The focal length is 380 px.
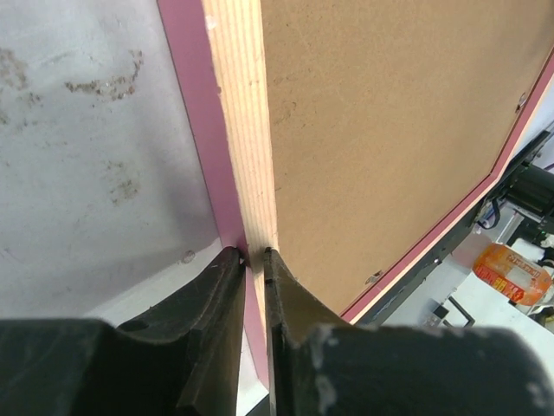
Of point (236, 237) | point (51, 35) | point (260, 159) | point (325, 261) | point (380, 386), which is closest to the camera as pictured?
point (380, 386)

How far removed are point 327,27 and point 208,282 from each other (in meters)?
0.091

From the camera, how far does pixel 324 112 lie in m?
0.149

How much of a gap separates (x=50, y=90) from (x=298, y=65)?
7.5 cm

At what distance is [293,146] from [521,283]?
96.0 cm

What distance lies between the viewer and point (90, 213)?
4.16 inches

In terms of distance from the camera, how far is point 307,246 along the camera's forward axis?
0.669 feet

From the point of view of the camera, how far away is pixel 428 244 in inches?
15.18

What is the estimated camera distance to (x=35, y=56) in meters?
0.076

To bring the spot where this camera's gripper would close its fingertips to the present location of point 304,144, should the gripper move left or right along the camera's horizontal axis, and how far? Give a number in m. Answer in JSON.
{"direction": "right", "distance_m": 0.021}

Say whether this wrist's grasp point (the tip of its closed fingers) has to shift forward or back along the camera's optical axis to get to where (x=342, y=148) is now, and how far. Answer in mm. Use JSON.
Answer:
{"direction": "forward", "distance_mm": 25}

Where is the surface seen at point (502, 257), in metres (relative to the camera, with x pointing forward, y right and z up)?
(0.932, 0.555, -0.123)

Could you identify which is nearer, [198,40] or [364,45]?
[198,40]

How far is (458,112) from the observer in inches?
10.08

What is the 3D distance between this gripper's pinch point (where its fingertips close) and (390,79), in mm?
101

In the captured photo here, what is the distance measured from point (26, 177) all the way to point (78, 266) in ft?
0.117

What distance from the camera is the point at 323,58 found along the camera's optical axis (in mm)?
132

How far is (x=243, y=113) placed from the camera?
107 mm

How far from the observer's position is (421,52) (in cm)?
17.7

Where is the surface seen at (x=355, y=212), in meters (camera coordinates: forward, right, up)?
(0.225, 0.046, -0.003)

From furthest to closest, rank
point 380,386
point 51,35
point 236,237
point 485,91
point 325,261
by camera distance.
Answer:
point 485,91, point 325,261, point 236,237, point 51,35, point 380,386

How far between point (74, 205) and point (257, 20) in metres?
0.069

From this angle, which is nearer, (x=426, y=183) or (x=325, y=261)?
(x=325, y=261)

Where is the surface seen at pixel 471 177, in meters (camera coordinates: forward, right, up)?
(0.389, 0.199, 0.031)

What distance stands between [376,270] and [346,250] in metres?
0.090

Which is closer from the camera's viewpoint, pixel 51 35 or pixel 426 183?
pixel 51 35

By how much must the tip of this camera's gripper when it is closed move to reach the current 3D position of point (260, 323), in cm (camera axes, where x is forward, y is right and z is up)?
(4.4, 0.2, -4.1)
